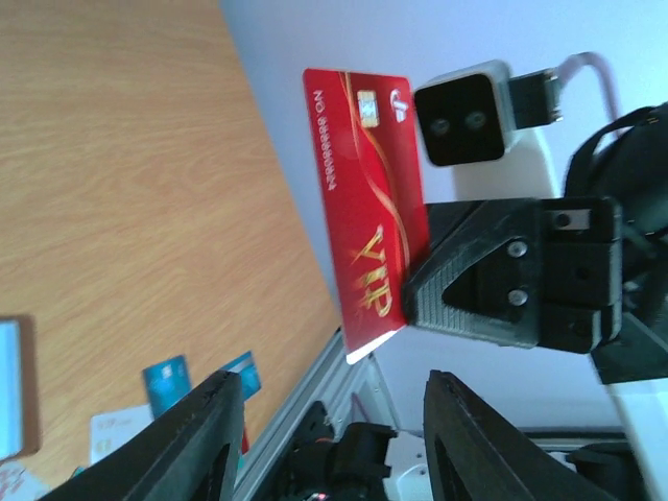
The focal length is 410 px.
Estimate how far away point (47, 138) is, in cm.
36.8
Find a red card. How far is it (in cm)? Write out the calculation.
Pixel: (362, 120)
Edges: (355, 73), (395, 331)
Size in pixels = √((395 − 355)² + (331 − 73)²) = 261 px
Physical size ≈ 8.3 cm
Depth = focal length × physical size ÷ size in pixels = 410 × 8.3 ÷ 261 = 13.0 cm
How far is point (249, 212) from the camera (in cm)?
59.6
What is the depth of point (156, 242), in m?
0.45
